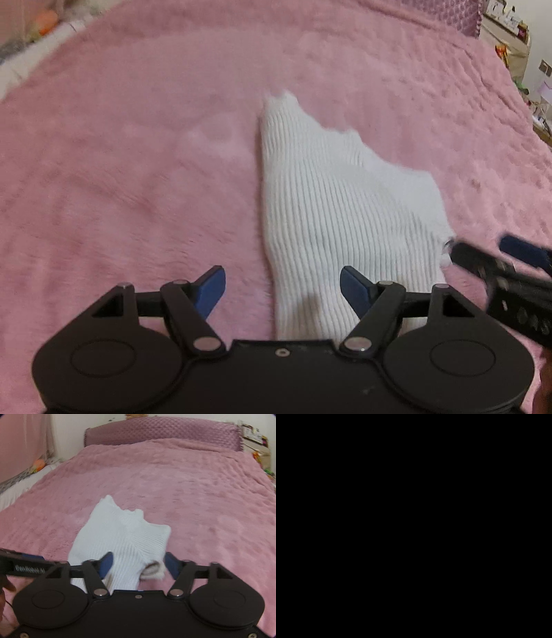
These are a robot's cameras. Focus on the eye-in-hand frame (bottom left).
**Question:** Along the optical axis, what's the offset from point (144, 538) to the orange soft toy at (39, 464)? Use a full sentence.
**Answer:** The offset in depth of the orange soft toy at (39, 464) relative to point (144, 538) is 70.9 cm.

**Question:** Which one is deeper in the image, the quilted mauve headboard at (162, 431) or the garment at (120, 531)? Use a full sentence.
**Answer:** From the camera's viewpoint, the farther of the garment at (120, 531) and the quilted mauve headboard at (162, 431) is the quilted mauve headboard.

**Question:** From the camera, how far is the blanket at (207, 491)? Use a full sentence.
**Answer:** Along the camera's viewing axis, the blanket at (207, 491) is 48.8 cm out.

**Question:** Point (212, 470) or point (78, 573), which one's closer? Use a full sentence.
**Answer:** Of point (78, 573) and point (212, 470), the one in front from the camera's view is point (78, 573).

